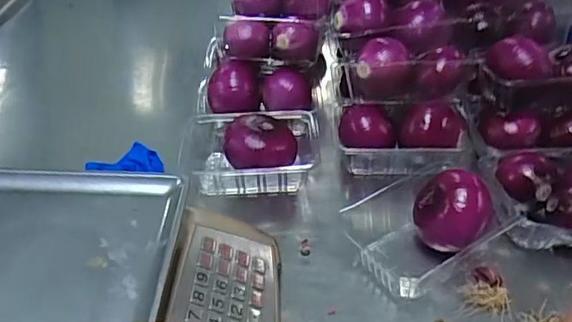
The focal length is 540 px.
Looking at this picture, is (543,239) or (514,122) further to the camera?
(514,122)

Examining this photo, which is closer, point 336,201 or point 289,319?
point 289,319

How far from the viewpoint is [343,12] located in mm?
771

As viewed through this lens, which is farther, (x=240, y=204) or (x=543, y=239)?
(x=240, y=204)

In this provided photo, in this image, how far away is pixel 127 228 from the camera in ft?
1.676

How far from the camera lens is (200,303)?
0.487 m

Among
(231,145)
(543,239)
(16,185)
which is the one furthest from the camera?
(231,145)

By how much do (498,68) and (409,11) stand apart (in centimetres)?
18.2

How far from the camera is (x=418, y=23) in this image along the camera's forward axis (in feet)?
2.555

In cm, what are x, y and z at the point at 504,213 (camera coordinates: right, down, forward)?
(25.0, 6.0, 62.2)

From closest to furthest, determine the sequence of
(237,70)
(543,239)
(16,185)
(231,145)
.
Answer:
(16,185)
(543,239)
(231,145)
(237,70)

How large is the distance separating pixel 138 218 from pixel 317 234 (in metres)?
0.213

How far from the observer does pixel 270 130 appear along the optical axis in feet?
2.237

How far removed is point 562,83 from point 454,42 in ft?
0.490

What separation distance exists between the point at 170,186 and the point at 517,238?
1.255ft

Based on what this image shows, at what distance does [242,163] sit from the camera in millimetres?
684

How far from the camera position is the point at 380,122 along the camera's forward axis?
709mm

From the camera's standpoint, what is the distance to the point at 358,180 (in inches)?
28.18

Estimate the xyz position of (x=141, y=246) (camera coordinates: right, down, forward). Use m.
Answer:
(-0.133, 0.078, 0.494)

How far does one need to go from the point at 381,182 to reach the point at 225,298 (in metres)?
0.298

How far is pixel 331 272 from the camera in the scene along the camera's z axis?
0.591m

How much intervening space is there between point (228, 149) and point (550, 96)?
41.7cm

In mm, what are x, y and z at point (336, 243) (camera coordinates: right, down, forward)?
(57, 93, 609)
